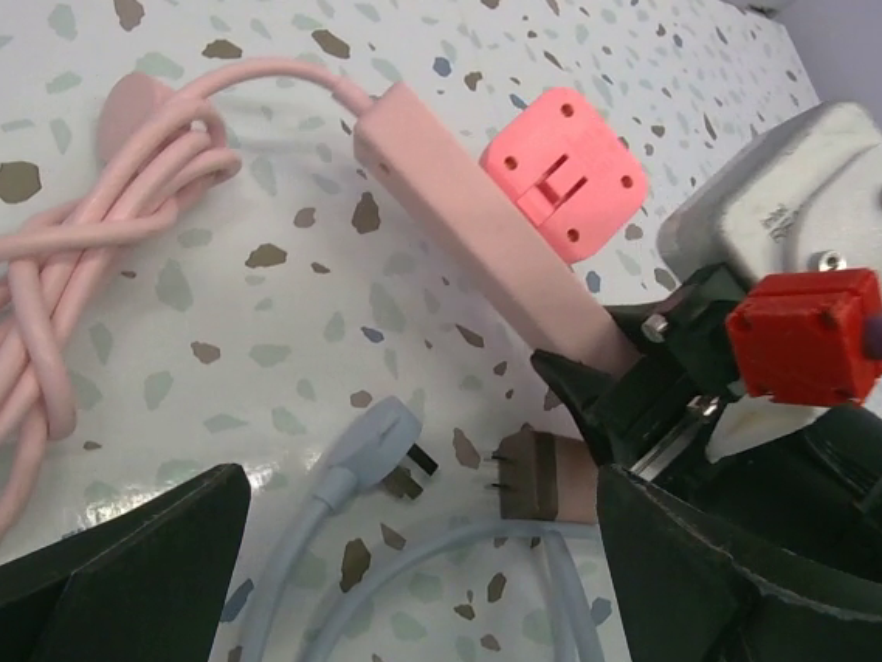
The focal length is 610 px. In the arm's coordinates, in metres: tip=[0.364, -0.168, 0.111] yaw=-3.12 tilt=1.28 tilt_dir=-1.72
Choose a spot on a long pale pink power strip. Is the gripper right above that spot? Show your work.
Long pale pink power strip: pixel (6, 383)
Where the gripper would land: (306, 527)
Offset right in the image ≈ -0.097 m
Offset up in the image ≈ 0.029 m
Image right, in the arm's axes = (cos(yaw), sin(yaw)) = (cos(-3.12), sin(-3.12)) = (-1.000, -0.022)
Image up, in the arm's axes = (-sin(yaw), cos(yaw)) = (0.022, -1.000)
Move = offset right × image right + offset up × image up = -0.097 × (-1.000, -0.022) + 0.029 × (0.022, -1.000) = (0.098, -0.027) m
Target = tip + move = (0.364, -0.168) + (0.098, -0.027) = (0.462, -0.195) m
Length of the move = √(0.098² + (-0.027)²) = 0.102 m
Lined up (within 0.02 m)? 0.102 ≥ 0.02, so no
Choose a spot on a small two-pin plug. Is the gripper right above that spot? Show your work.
Small two-pin plug: pixel (369, 453)
Where the gripper would land: (306, 527)
Offset right in the image ≈ 0.016 m
Offset up in the image ≈ 0.025 m
Image right, in the arm's axes = (cos(yaw), sin(yaw)) = (cos(-3.12), sin(-3.12)) = (-1.000, -0.022)
Image up, in the arm's axes = (-sin(yaw), cos(yaw)) = (0.022, -1.000)
Move = offset right × image right + offset up × image up = 0.016 × (-1.000, -0.022) + 0.025 × (0.022, -1.000) = (-0.015, -0.025) m
Target = tip + move = (0.364, -0.168) + (-0.015, -0.025) = (0.349, -0.193) m
Length of the move = √((-0.015)² + (-0.025)²) = 0.029 m
Lined up (within 0.02 m)? 0.029 ≥ 0.02, so no
